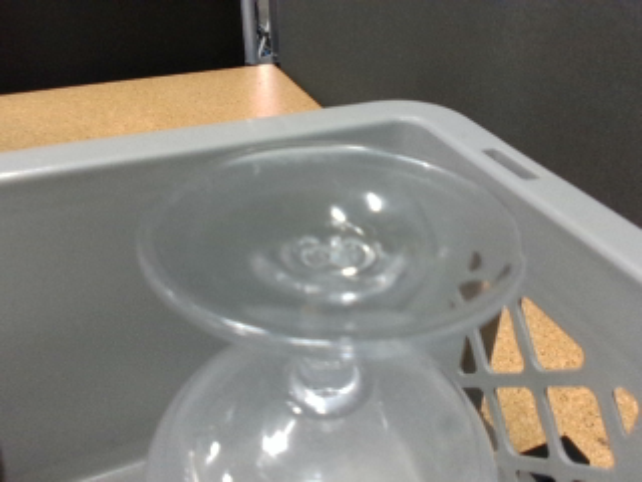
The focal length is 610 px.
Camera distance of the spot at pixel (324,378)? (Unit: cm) 12.7
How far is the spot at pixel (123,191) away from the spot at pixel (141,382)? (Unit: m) 0.071
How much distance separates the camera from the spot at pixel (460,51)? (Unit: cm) 41.5
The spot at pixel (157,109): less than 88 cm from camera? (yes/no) Yes
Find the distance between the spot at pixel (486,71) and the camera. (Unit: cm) 39.5
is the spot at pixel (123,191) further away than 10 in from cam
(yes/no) No
